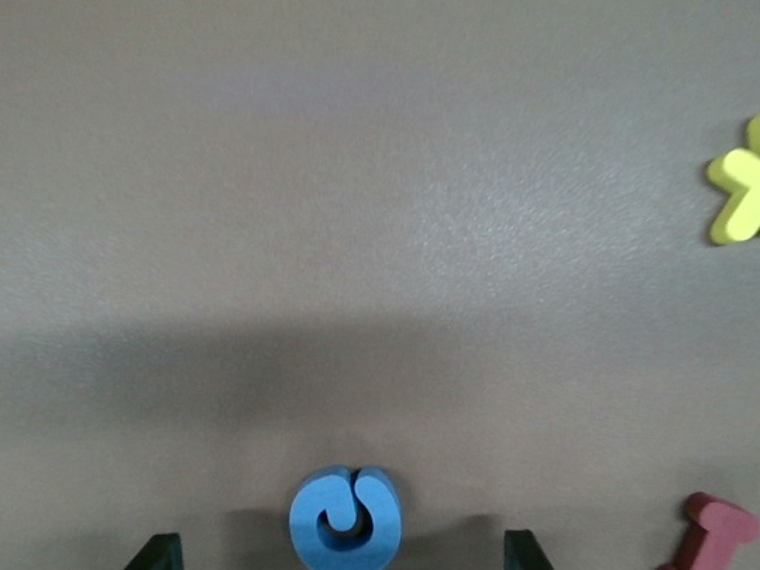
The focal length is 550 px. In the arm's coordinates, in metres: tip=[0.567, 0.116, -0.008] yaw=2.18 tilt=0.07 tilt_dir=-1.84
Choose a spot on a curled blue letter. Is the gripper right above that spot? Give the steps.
Curled blue letter: pixel (346, 524)
Spot straight below the gripper: (345, 539)
Error right in the picture ≈ 0.002 m
Error up in the picture ≈ 0.010 m
Picture right, in the arm's axes = (cos(yaw), sin(yaw)) = (cos(2.18), sin(2.18)) = (-0.572, 0.820)
Picture up, in the arm's axes = (-sin(yaw), cos(yaw)) = (-0.820, -0.572)
Move = error right × picture right + error up × picture up = 0.002 × (-0.572, 0.820) + 0.010 × (-0.820, -0.572) = (-0.009, -0.004) m
Target = tip + move = (0.567, 0.116) + (-0.009, -0.004) = (0.558, 0.112) m
Distance to move = √((-0.009)² + (-0.004)²) = 0.010 m
Lined up (within 0.02 m)? 0.010 < 0.02, so yes
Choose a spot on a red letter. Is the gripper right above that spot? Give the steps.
Red letter: pixel (705, 552)
Spot straight below the gripper: (345, 539)
Error right in the picture ≈ 0.102 m
Error up in the picture ≈ 0.000 m
Picture right, in the arm's axes = (cos(yaw), sin(yaw)) = (cos(2.18), sin(2.18)) = (-0.572, 0.820)
Picture up, in the arm's axes = (-sin(yaw), cos(yaw)) = (-0.820, -0.572)
Move = error right × picture right + error up × picture up = 0.102 × (-0.572, 0.820) + 0.000 × (-0.820, -0.572) = (-0.058, 0.084) m
Target = tip + move = (0.567, 0.116) + (-0.058, 0.084) = (0.509, 0.200) m
Distance to move = √((-0.058)² + 0.084²) = 0.102 m
Lined up (within 0.02 m)? 0.102 ≥ 0.02, so no
